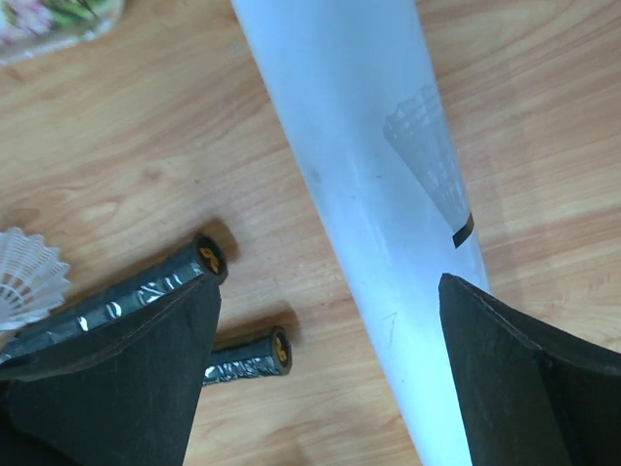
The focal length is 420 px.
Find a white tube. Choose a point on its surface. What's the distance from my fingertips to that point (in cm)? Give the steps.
Where the fingertips would meet: at (311, 283), depth ≈ 14.9 cm
White tube: at (340, 49), depth ≈ 13.9 cm
Ahead = object depth - fingertip depth = 13.9 - 14.9 = -1.0 cm
Right of the fingertips ≈ 1.0 cm
Down from the fingertips ≈ -7.9 cm
Straight-line distance = sqrt(ahead^2 + right^2 + down^2) = sqrt((-1.0)^2 + 1.0^2 + (-7.9)^2) = 8.0 cm
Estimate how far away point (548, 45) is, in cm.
18.8
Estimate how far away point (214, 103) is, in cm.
21.3
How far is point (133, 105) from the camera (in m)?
0.22
